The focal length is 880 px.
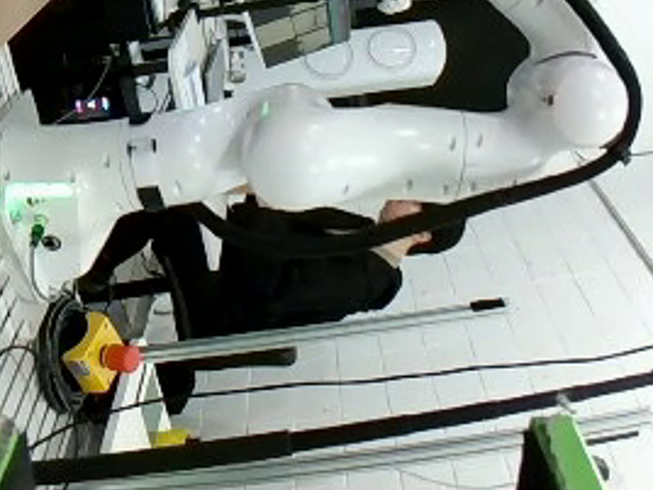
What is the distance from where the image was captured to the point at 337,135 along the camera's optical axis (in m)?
0.937

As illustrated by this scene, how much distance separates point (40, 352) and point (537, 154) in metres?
0.610

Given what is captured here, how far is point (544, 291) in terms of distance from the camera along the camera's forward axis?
4256 mm

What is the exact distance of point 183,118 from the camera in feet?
3.237

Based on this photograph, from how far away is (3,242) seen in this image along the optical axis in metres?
0.928

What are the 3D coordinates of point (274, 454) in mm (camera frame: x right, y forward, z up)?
(-43, 726, -176)

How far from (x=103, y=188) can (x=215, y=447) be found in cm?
37.1

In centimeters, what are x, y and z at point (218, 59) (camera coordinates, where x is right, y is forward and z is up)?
(-33.1, 265.2, 56.7)

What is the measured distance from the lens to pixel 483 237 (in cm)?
474.3

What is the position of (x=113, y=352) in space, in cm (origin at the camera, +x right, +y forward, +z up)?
(-26.3, 106.8, -13.5)

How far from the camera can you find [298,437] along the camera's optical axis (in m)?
0.740

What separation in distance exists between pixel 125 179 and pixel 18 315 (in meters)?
0.200

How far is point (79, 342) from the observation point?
1.075 m

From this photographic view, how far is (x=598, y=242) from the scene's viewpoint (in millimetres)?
4509

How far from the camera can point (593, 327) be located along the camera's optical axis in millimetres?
3952
